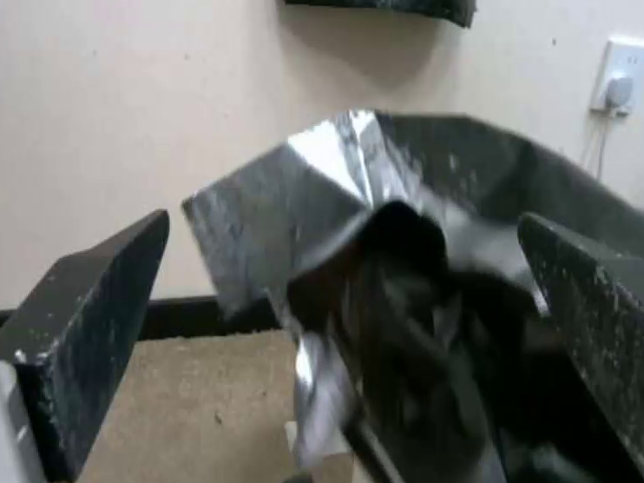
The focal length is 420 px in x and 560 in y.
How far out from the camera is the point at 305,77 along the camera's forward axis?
702mm

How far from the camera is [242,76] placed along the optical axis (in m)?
0.681

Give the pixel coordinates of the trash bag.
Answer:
(377, 260)

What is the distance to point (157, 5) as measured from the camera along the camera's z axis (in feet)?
2.048

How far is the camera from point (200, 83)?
0.669 metres

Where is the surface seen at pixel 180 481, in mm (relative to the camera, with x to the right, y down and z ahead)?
(-167, 212, 496)

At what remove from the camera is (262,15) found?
64.9 cm

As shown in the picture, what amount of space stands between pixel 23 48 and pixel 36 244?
23.8 cm

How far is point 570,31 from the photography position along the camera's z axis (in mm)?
782

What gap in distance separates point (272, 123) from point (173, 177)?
186 mm

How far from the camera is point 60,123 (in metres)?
0.661

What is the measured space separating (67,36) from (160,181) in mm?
215

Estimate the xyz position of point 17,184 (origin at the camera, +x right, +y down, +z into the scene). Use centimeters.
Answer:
(-50.5, -7.1, 67.8)

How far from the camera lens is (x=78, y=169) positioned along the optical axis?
2.260ft

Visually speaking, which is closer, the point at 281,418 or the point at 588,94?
the point at 281,418

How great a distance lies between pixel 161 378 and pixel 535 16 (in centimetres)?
78.0
